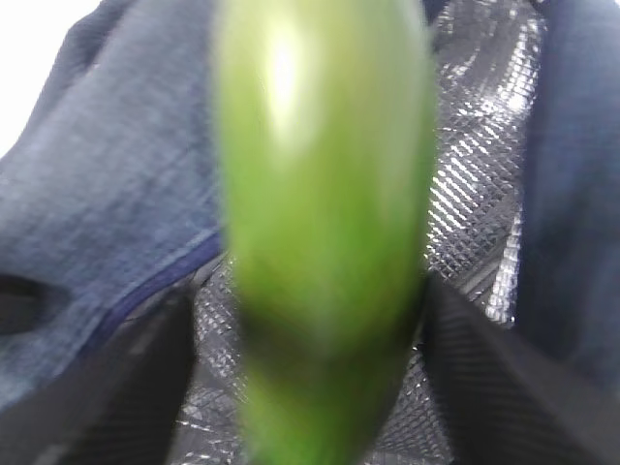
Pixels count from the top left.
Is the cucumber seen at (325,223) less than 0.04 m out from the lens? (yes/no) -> No
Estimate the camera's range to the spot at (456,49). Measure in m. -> 0.291 m
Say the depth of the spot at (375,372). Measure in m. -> 0.104 m
